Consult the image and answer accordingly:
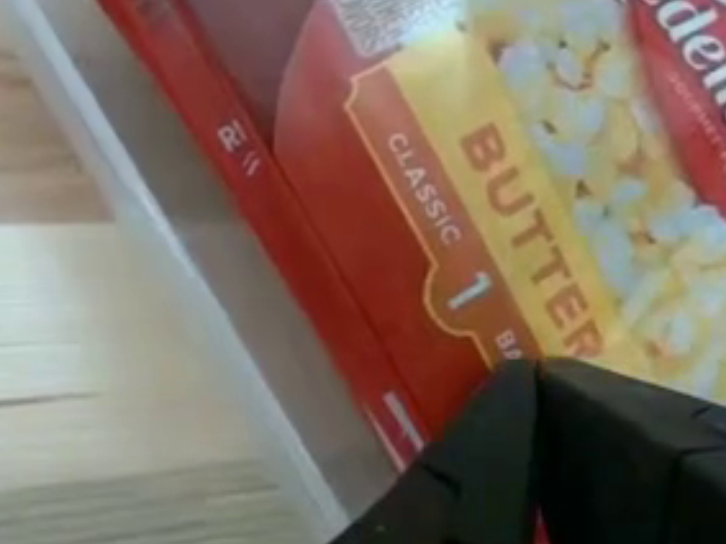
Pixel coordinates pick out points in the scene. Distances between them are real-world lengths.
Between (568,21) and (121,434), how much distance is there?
10.0cm

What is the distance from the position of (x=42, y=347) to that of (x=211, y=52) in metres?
0.064

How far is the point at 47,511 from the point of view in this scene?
141mm

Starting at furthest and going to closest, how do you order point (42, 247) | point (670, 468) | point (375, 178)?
1. point (42, 247)
2. point (375, 178)
3. point (670, 468)

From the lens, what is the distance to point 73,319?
0.148 meters

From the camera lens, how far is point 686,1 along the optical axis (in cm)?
11.8

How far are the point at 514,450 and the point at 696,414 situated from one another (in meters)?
0.017

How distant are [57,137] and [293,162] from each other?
0.063 meters

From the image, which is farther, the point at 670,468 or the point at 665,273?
the point at 665,273

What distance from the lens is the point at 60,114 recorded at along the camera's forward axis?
15.3 centimetres

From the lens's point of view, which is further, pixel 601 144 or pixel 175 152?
pixel 175 152

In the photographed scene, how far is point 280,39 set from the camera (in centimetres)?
10.8

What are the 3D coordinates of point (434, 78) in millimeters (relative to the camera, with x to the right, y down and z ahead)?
(10, -26, 109)

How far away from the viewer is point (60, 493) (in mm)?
143

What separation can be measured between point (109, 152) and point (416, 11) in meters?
0.071

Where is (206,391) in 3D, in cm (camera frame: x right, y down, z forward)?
(-2.8, 2.1, 15.4)

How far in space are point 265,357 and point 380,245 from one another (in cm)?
5.7

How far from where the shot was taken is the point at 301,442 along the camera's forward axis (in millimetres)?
158

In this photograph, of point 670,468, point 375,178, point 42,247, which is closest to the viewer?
point 670,468

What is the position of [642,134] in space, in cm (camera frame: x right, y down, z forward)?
(4.0, -2.0, 11.5)

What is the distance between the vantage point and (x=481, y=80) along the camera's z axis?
0.360 ft

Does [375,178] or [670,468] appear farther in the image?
[375,178]

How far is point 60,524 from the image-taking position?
14.2 cm
